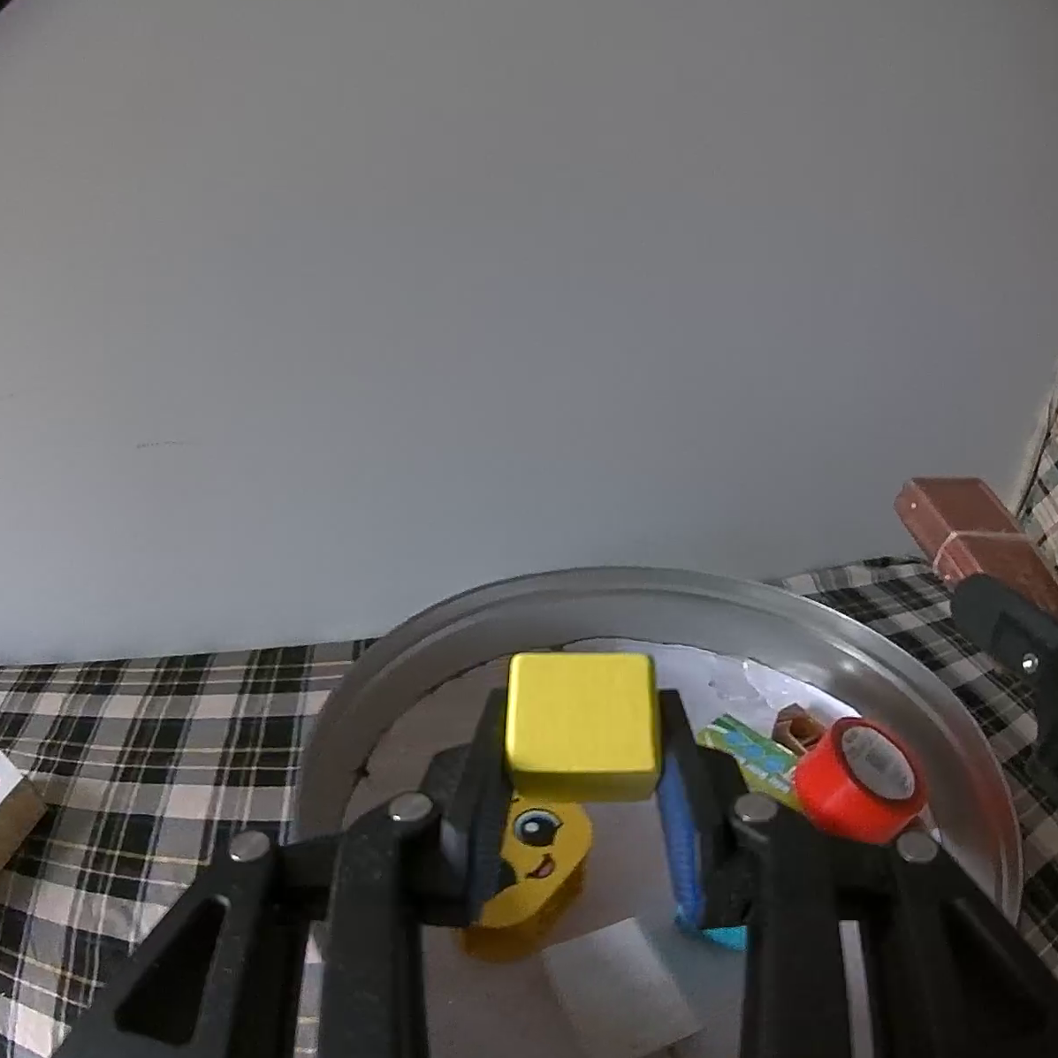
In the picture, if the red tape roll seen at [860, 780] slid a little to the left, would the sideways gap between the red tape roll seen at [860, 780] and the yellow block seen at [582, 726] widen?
no
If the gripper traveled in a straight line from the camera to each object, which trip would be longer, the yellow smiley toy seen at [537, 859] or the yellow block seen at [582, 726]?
the yellow smiley toy
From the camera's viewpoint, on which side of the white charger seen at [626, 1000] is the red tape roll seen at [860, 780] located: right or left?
right
